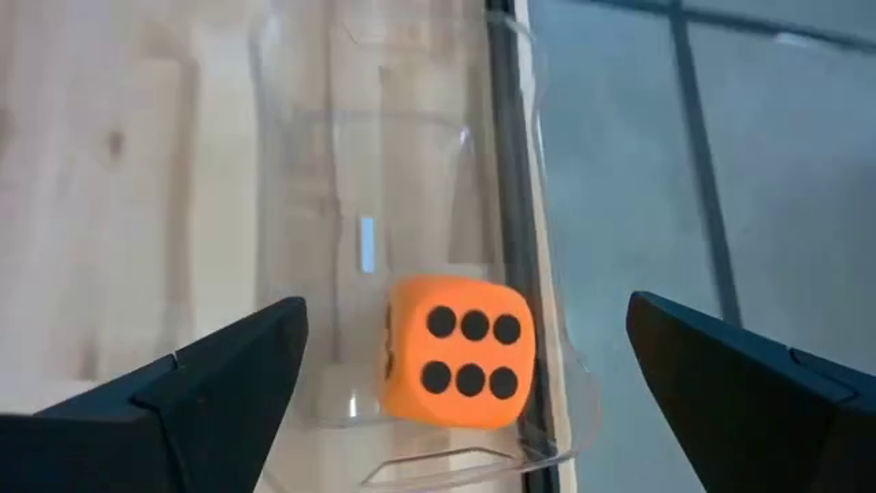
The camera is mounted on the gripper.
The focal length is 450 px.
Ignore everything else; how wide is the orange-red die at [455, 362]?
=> Approximately 8.2 cm
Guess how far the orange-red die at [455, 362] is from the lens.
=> Approximately 23.7 cm
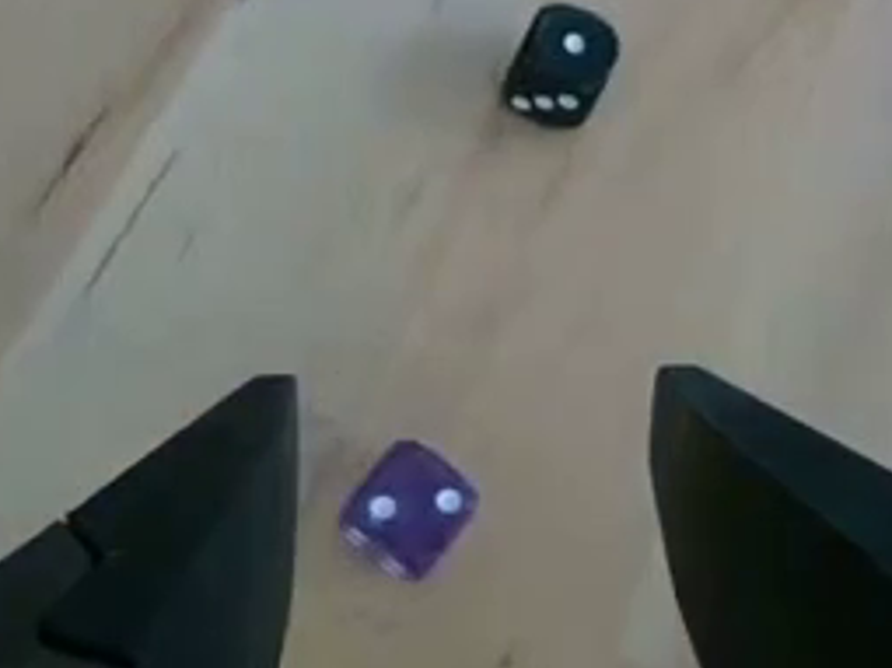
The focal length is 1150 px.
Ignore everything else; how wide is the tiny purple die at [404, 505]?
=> Approximately 1.3 cm
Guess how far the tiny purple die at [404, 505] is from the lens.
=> Approximately 14.2 cm
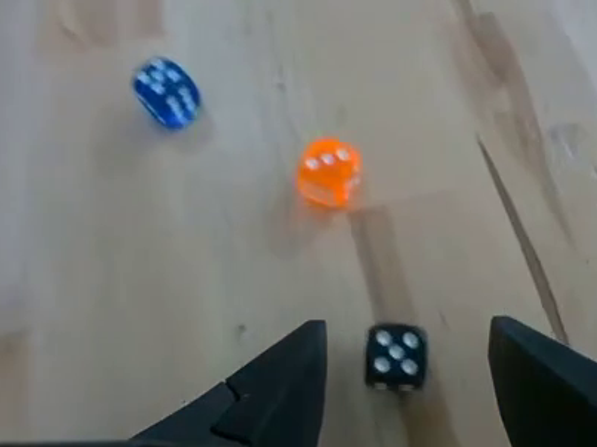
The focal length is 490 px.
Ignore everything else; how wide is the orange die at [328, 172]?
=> Approximately 1.7 cm
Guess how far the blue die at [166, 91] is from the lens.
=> Approximately 13.7 cm
